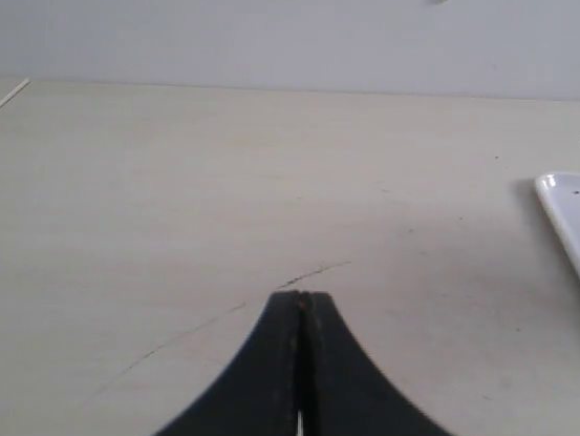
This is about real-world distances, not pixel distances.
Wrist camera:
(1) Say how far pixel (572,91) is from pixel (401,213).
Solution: approximately 37.3 cm
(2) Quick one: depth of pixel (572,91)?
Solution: approximately 66.9 cm
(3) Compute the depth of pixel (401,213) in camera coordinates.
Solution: approximately 46.7 cm
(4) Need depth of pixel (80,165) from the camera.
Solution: approximately 52.7 cm
